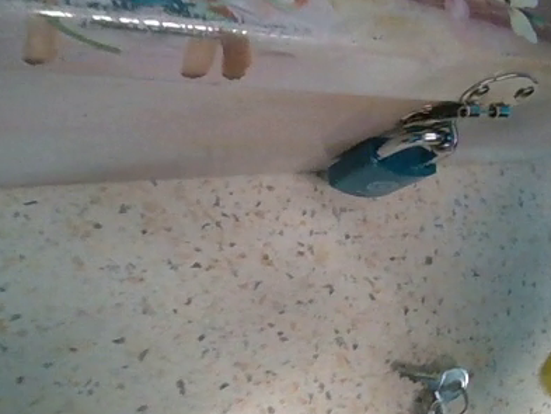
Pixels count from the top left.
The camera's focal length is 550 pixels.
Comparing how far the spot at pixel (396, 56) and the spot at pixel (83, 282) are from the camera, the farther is the spot at pixel (83, 282).
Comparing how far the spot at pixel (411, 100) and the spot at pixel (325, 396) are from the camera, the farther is the spot at pixel (325, 396).
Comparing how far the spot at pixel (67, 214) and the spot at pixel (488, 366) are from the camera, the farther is the spot at pixel (488, 366).
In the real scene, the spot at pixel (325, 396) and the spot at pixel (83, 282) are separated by 8.3 cm, point to point.
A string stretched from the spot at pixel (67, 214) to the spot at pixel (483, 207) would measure 16.1 cm.
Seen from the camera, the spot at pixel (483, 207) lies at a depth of 22.6 cm.
